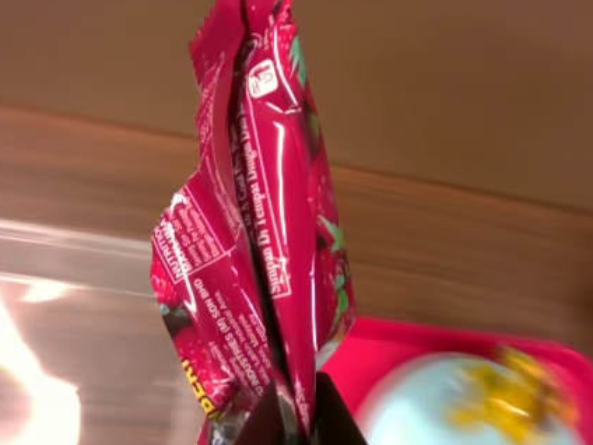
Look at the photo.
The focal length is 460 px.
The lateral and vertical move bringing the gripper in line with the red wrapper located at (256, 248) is 0.01 m left and 0.03 m up.
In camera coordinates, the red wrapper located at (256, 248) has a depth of 0.08 m.
